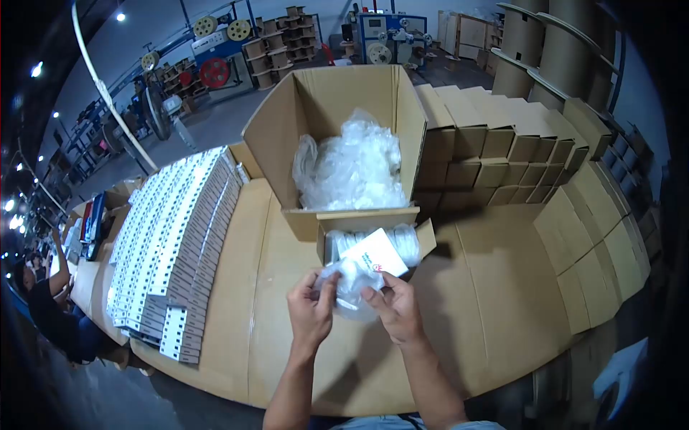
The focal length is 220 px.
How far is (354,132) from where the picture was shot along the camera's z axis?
24.48 inches

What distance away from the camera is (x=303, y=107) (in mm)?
593

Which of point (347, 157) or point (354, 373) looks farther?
point (347, 157)

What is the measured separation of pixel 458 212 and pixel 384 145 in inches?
12.60

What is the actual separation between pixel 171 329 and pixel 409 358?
594 millimetres

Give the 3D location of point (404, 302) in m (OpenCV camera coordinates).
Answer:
(0.095, 0.127, 0.295)

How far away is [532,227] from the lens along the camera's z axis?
540mm

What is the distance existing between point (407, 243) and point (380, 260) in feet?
0.533

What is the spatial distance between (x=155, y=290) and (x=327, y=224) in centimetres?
48.8

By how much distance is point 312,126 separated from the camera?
2.141 feet

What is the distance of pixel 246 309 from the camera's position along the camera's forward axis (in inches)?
21.09

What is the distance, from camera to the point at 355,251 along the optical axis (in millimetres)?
371

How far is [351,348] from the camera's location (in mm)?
449

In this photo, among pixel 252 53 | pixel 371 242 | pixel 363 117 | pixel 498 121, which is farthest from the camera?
pixel 252 53

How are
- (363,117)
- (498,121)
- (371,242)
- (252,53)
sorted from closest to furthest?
(371,242)
(498,121)
(363,117)
(252,53)

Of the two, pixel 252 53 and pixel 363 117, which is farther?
pixel 252 53

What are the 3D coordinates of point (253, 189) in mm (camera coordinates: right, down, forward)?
(-327, -101, 801)

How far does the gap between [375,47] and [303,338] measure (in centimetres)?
414.2

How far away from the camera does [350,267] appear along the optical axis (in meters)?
0.303

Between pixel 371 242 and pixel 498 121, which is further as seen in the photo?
pixel 498 121

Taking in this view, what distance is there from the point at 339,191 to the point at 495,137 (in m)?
0.449

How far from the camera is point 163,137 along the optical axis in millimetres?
1172

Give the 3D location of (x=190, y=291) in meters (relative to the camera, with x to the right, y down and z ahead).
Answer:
(-0.411, 0.210, 0.484)
